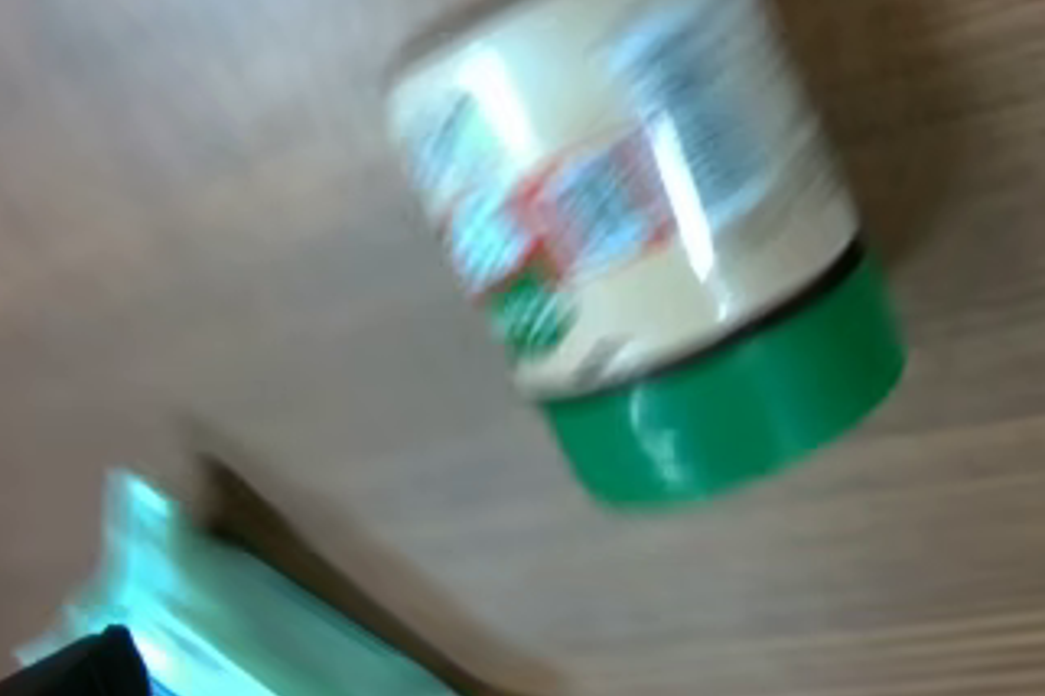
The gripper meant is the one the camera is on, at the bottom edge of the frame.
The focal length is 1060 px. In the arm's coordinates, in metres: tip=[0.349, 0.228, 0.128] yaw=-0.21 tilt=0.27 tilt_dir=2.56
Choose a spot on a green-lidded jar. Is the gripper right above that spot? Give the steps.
Green-lidded jar: at (607, 131)
Where the gripper would land: (773, 377)
Gap right in the picture ≈ -0.025 m
Gap up in the picture ≈ 0.038 m
Picture right, in the arm's axes = (cos(yaw), sin(yaw)) = (cos(-0.21), sin(-0.21)) = (0.978, -0.208)
Picture up, in the arm's axes = (-sin(yaw), cos(yaw)) = (0.208, 0.978)
Move = gap right × picture right + gap up × picture up = -0.025 × (0.978, -0.208) + 0.038 × (0.208, 0.978) = (-0.017, 0.042) m
Target = tip + move = (0.349, 0.228) + (-0.017, 0.042) = (0.332, 0.270) m
Distance to move = √((-0.017)² + 0.042²) = 0.045 m
Lined up (within 0.02 m)? 0.045 ≥ 0.02, so no
